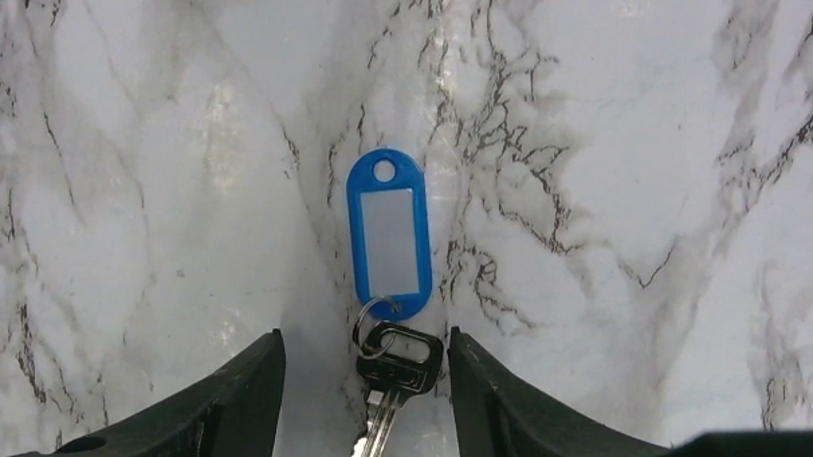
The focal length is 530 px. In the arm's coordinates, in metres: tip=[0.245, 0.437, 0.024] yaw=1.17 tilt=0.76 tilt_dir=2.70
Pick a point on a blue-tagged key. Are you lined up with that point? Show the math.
Blue-tagged key: at (387, 239)
Spot straight below the gripper: (365, 340)
Gap right in the image: about 0.006 m
Gap up in the image: about 0.030 m
Image right, in the arm's axes = (cos(yaw), sin(yaw)) = (cos(1.17), sin(1.17)) = (0.390, 0.921)
Image up, in the arm's axes = (-sin(yaw), cos(yaw)) = (-0.921, 0.390)
Move = gap right * image right + gap up * image up = 0.006 * (0.390, 0.921) + 0.030 * (-0.921, 0.390) = (-0.025, 0.017) m
Goal = tip + move = (0.245, 0.437) + (-0.025, 0.017) = (0.220, 0.454) m
Distance to move = sqrt((-0.025)^2 + 0.017^2) = 0.030 m
Lined up (within 0.02 m)? 0.030 >= 0.02, so no
